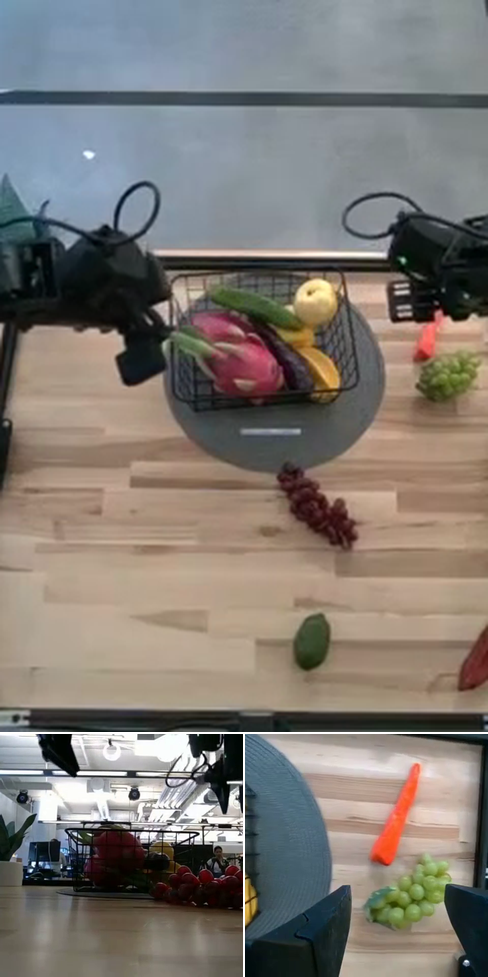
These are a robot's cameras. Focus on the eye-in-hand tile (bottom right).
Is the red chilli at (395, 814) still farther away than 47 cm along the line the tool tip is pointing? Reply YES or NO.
NO
